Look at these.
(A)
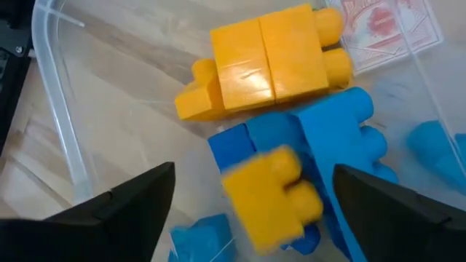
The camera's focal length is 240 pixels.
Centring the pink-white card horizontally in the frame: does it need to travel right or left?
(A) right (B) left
(B) left
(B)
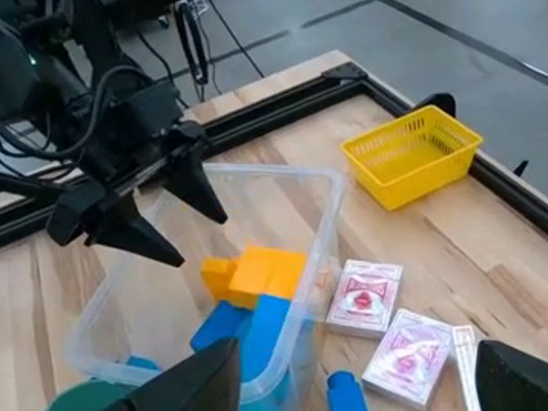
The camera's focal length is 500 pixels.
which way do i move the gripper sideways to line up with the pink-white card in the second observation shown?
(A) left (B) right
(B) right
